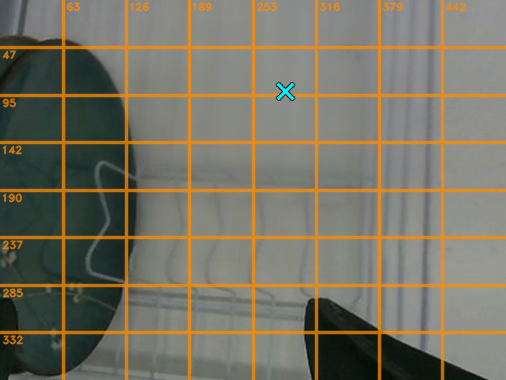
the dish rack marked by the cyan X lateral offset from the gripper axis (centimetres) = right 9.7
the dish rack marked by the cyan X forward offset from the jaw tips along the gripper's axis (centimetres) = 31.0
